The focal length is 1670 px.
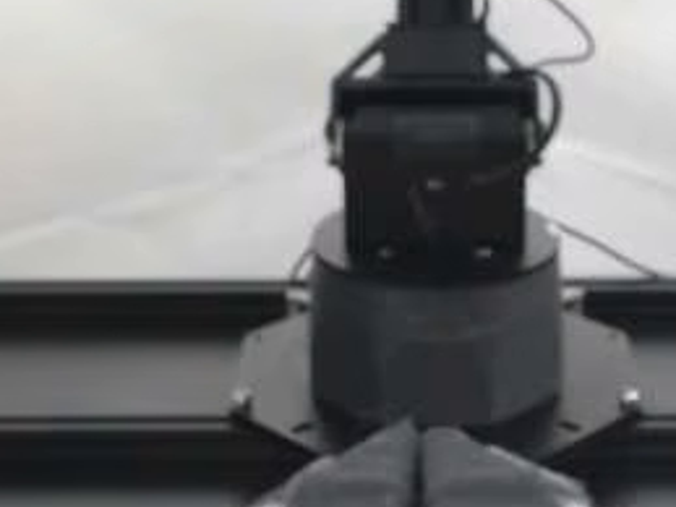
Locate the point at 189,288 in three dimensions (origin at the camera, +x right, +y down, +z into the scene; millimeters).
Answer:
(-83, 20, 940)

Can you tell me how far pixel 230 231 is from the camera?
105.5 cm

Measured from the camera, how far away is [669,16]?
0.97 m

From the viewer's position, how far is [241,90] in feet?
3.36

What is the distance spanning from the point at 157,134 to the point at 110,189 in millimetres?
44

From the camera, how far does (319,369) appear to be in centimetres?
78.0

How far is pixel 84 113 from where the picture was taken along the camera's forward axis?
3.309 ft

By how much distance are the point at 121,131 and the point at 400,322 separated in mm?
340

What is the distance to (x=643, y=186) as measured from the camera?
40.55 inches

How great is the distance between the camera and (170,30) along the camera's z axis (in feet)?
3.28

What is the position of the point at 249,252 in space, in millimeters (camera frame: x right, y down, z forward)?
(-56, -1, 1063)

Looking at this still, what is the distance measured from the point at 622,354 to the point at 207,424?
0.21m

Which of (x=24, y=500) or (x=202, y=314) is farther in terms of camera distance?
(x=202, y=314)

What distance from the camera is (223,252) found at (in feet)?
3.48

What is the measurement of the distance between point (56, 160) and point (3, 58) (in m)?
0.07

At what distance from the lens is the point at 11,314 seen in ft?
3.09

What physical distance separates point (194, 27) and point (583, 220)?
26.3cm

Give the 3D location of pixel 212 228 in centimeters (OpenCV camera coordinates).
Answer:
(-7.8, -1.5, 105.2)

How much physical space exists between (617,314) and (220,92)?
28.0 centimetres

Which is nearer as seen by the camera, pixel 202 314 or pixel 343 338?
pixel 343 338
